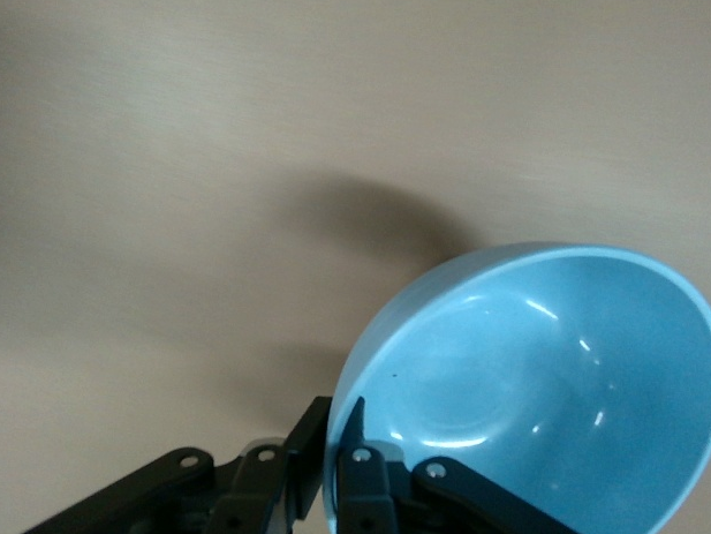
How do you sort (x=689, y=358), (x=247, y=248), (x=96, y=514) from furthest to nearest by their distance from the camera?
(x=247, y=248)
(x=689, y=358)
(x=96, y=514)

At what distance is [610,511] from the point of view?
0.526ft

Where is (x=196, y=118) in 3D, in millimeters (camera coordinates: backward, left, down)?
(-197, 70, -65)

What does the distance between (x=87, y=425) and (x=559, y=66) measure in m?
0.290

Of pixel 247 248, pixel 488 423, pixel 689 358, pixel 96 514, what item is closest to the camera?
pixel 96 514

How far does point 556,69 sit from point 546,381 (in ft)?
0.455

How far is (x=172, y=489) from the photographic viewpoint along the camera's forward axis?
10.3 centimetres

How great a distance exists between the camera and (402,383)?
0.181 metres

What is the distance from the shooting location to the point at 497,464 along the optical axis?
0.609 ft

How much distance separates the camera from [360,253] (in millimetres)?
216

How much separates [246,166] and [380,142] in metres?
0.062

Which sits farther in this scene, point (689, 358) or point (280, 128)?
point (280, 128)

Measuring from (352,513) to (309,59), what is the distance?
176 millimetres

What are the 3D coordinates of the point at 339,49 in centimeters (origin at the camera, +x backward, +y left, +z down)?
(-19.4, 0.7, -9.4)

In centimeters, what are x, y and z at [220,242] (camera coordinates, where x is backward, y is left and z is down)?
(-21.0, 6.3, -1.1)

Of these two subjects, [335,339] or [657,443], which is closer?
[657,443]

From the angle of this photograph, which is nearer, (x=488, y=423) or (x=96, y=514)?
(x=96, y=514)

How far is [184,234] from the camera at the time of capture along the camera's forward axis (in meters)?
0.209

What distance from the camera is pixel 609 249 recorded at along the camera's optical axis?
13.3 cm

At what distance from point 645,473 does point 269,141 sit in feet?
0.654

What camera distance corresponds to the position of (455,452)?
0.189 meters

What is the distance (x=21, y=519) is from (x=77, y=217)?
0.171 m

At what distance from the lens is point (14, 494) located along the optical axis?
23.7 centimetres
